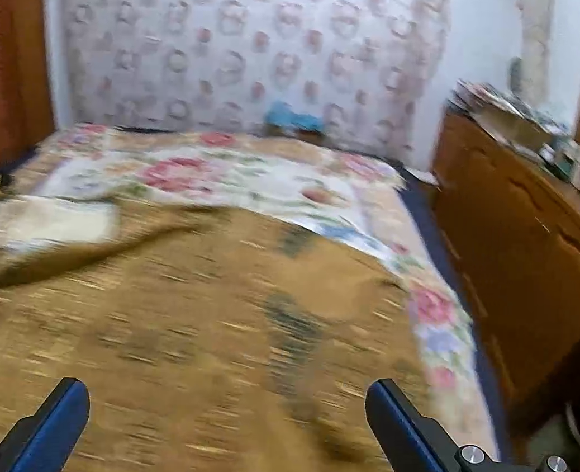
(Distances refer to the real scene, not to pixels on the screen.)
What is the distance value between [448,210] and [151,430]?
1834 millimetres

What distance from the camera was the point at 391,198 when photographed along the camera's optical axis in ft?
3.646

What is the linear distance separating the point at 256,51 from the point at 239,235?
68.84 inches

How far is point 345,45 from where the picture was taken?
167.9cm

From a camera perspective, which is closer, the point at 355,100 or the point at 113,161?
the point at 113,161

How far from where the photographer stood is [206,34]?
1676mm

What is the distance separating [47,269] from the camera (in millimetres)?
232

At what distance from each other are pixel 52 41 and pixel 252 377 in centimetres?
238.3

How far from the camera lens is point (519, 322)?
1015 mm

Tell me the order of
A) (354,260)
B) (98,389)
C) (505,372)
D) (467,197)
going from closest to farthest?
(98,389) → (354,260) → (505,372) → (467,197)

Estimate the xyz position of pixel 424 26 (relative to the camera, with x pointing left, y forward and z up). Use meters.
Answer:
(-0.770, 1.553, 1.150)

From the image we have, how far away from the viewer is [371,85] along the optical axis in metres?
1.769

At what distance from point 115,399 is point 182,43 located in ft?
6.550

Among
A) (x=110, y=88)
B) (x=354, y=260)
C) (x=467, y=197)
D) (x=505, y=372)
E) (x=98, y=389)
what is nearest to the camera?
(x=98, y=389)

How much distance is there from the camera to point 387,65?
1.700 meters

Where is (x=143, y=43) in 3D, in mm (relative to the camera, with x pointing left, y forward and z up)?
(778, 1683, 1152)

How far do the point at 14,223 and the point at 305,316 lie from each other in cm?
31.5

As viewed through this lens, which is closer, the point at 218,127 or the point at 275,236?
the point at 275,236

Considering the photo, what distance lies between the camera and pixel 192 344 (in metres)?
0.206

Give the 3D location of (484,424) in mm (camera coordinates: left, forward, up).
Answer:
(-340, 454, -289)

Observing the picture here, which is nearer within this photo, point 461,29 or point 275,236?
point 275,236

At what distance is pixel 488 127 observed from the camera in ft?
4.519

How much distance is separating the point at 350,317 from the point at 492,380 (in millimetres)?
507
